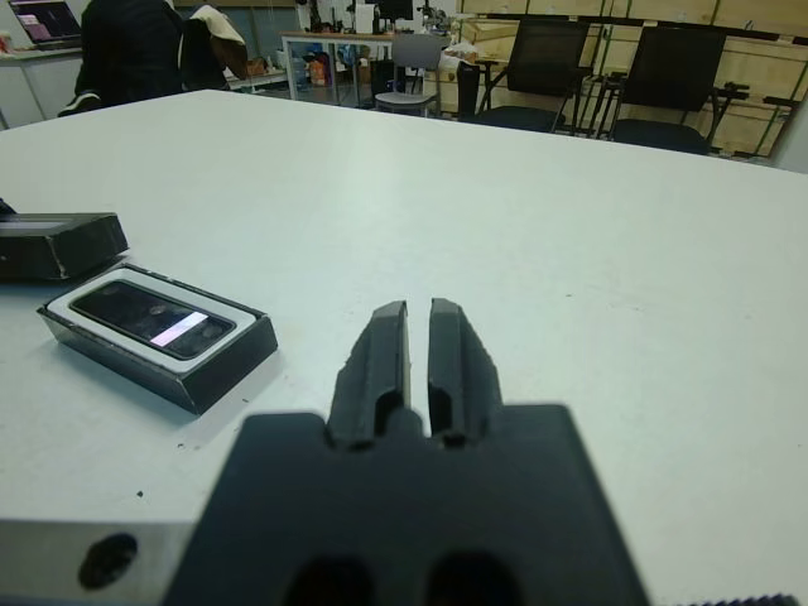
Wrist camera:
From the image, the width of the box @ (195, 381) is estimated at 54 millimeters.
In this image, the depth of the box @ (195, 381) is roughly 151 millimeters.
